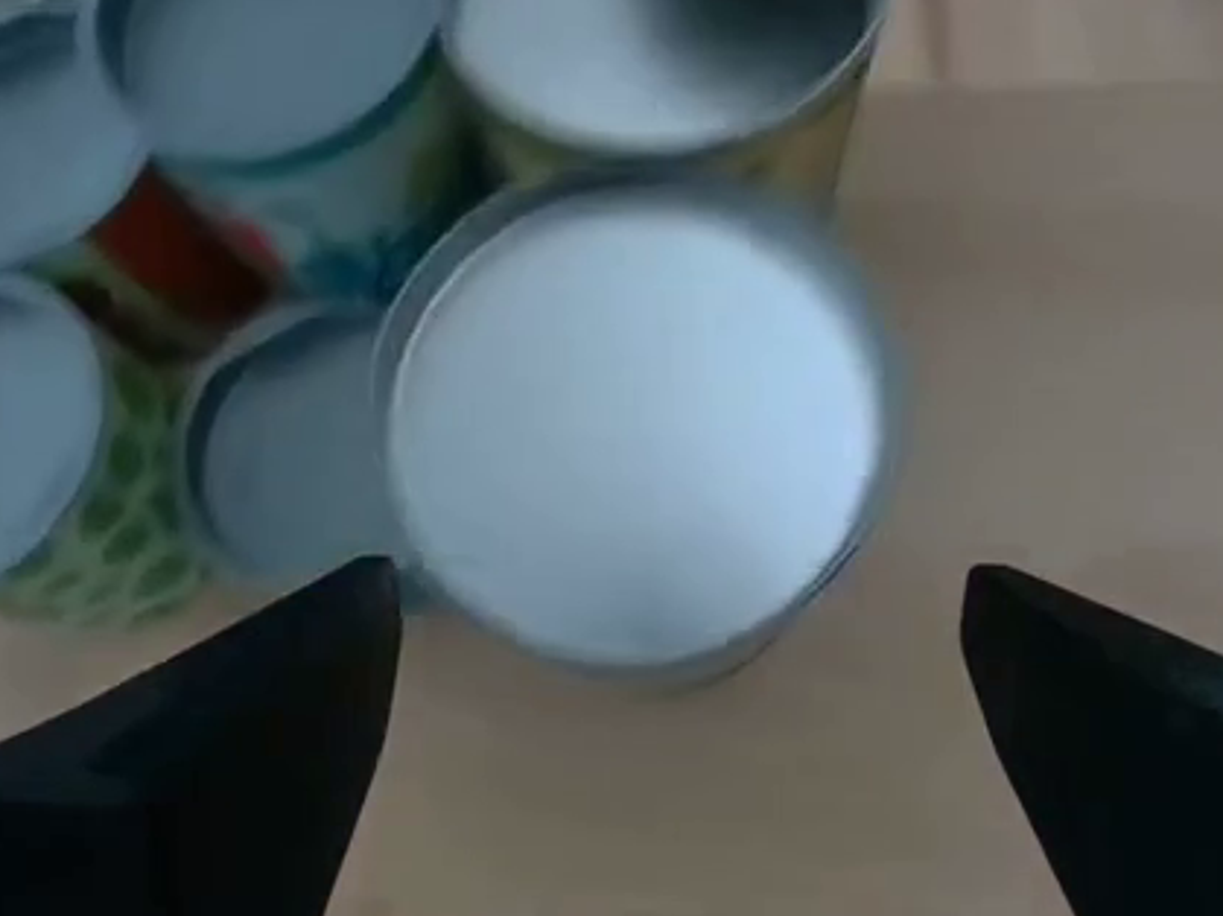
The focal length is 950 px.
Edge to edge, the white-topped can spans 6.4 cm.
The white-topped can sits 11.7 cm from the camera.
